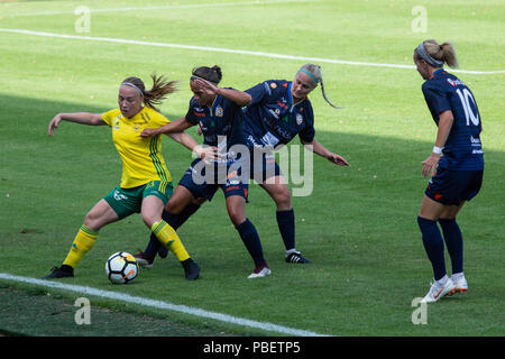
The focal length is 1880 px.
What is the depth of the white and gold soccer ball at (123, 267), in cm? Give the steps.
Endpoints: (105, 267), (138, 267)
Physical size: about 30.4 cm
Size in the image = 138 - 105 = 33 px
Depth = focal length * physical size / size in the image = 1880 * 30.4 / 33 = 1731.9 cm
